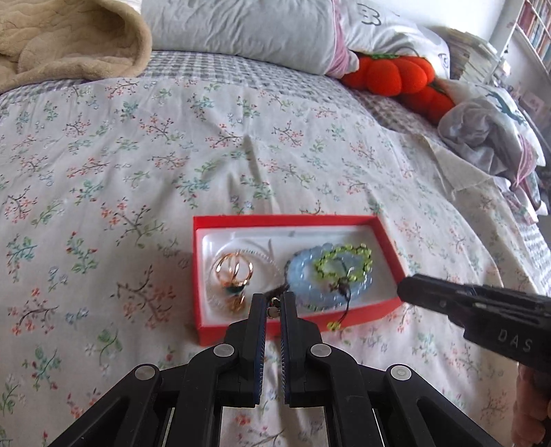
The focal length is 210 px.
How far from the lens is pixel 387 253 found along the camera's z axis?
23.2 centimetres

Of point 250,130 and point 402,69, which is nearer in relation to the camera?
point 250,130

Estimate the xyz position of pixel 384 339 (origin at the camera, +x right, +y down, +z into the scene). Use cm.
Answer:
(11.1, 11.1, 22.6)

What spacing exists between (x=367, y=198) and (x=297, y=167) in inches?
4.55

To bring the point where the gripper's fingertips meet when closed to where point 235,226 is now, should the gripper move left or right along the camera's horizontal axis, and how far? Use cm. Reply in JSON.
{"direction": "left", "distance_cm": 3.5}

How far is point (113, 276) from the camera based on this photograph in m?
0.193

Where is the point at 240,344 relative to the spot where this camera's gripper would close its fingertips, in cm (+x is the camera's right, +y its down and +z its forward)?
(-1.2, 0.5, -4.8)

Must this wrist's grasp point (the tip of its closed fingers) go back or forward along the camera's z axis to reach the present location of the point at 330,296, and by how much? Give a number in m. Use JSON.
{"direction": "forward", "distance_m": 0.067}

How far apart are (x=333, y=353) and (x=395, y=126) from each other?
0.685m

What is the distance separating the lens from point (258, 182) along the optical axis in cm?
31.5

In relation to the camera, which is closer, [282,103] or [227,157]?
[227,157]

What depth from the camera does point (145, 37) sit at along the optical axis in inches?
13.36

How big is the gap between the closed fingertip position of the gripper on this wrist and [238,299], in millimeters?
64

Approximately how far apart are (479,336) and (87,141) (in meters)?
0.499

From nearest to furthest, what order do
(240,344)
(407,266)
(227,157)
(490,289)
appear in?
(240,344), (490,289), (407,266), (227,157)

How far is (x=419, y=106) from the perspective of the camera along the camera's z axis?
70.5 centimetres

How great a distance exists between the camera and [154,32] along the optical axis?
0.467 meters

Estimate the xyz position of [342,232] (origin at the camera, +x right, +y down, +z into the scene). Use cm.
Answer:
(6.5, 0.1, 24.4)

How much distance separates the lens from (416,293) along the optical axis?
0.152 metres

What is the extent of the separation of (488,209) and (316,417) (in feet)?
1.782

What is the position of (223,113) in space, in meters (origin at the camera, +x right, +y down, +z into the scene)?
(-0.090, -0.203, 0.394)

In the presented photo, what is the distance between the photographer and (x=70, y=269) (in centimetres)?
18.1

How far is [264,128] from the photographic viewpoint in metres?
0.417

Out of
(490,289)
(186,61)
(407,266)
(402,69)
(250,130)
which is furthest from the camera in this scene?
(402,69)

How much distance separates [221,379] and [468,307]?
128 millimetres

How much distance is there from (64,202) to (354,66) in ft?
2.761

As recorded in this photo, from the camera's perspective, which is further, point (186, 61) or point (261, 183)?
point (186, 61)
